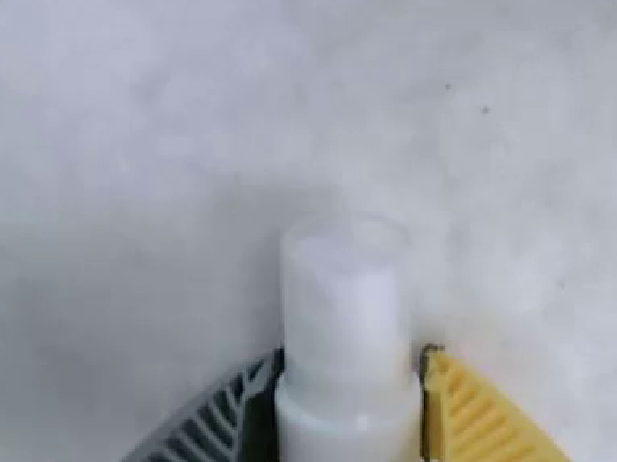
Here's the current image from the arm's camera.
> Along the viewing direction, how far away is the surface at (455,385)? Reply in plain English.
It's 0.112 m away.
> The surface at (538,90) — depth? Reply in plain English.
It's roughly 0.107 m from the lens.
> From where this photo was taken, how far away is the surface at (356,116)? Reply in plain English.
It's roughly 0.111 m from the lens.
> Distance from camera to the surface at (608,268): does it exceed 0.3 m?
No.
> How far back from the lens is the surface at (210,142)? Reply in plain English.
I'd estimate 0.114 m.
